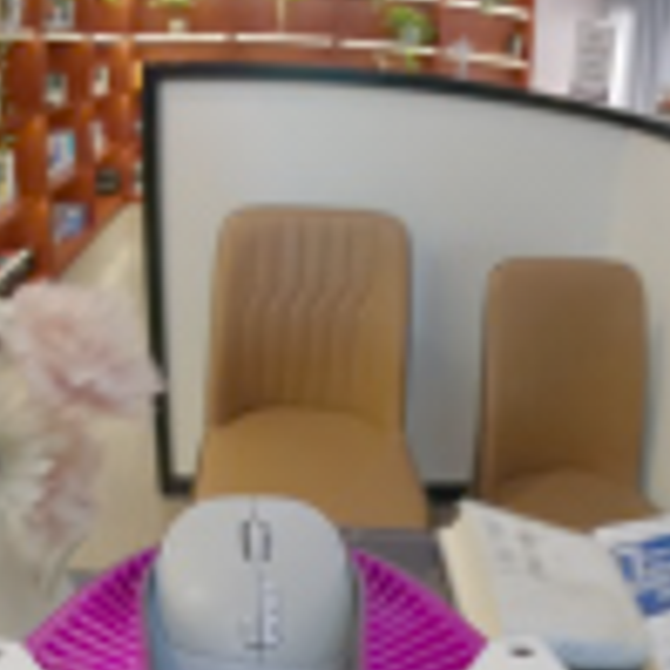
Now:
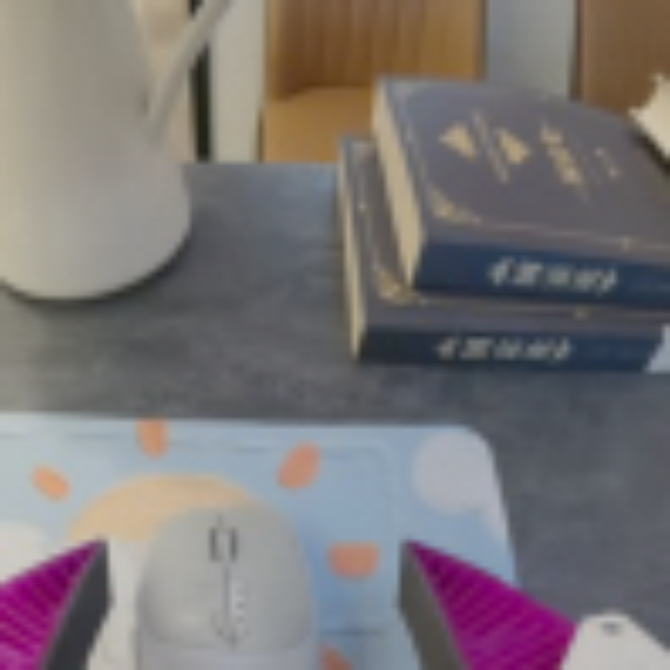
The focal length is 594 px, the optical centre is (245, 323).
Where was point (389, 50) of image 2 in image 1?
[322, 370]
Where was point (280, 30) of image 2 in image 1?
[222, 357]
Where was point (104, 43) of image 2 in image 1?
[10, 550]
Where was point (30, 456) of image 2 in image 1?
out of view
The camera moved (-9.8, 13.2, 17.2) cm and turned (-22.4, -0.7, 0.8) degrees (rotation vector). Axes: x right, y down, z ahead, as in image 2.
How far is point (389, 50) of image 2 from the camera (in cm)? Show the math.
Same point in image 1: (322, 370)
Lens distortion: too large to triangulate
Depth by eye ≈ 103.1 cm
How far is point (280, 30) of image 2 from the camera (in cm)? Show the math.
Same point in image 1: (222, 357)
Lens distortion: too large to triangulate
Depth by eye ≈ 98.9 cm
